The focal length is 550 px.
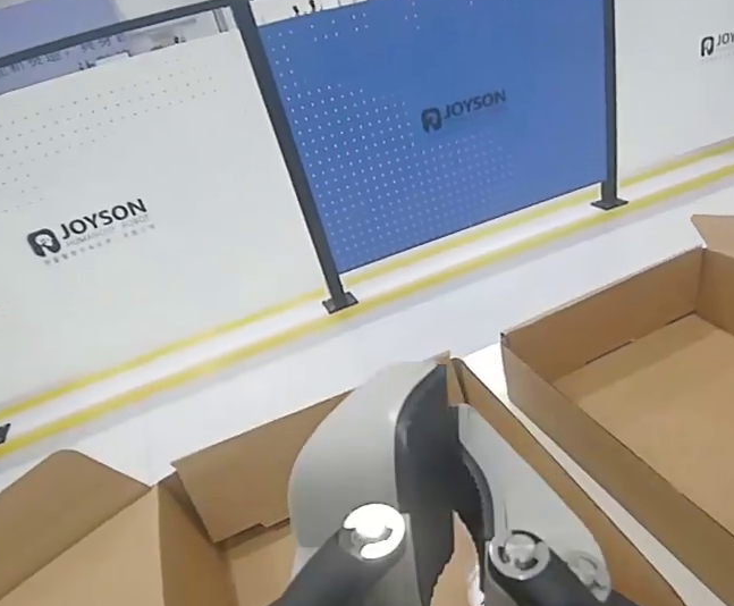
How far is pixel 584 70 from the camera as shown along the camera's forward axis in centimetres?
252.0

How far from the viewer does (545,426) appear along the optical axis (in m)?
0.383

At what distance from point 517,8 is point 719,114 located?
135.9 centimetres

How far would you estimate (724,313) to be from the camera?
43.9 cm

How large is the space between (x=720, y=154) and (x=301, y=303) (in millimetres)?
2457

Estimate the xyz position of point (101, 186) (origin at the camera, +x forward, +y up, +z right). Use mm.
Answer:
(2133, 399, -928)

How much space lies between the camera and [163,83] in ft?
6.838

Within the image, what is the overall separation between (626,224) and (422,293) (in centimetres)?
103.0

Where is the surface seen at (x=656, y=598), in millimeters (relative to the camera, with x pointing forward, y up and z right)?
(214, -133, 132)

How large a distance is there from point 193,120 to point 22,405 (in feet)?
4.373

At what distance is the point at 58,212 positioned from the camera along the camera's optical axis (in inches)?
83.54

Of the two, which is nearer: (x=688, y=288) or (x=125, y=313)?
(x=688, y=288)

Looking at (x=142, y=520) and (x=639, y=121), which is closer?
(x=142, y=520)

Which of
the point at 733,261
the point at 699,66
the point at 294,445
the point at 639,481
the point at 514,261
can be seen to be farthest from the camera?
the point at 699,66

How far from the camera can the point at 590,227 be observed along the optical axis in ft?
8.433

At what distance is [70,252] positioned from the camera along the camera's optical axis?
2183mm

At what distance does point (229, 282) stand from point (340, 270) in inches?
18.93

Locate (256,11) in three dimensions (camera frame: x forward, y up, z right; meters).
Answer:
(2.185, 1.025, -0.383)

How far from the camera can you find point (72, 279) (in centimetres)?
221.5

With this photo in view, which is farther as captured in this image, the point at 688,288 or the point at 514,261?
the point at 514,261

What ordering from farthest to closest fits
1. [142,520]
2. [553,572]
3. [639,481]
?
1. [142,520]
2. [639,481]
3. [553,572]

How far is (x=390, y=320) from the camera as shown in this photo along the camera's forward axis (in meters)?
2.278

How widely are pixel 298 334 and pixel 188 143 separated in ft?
2.637
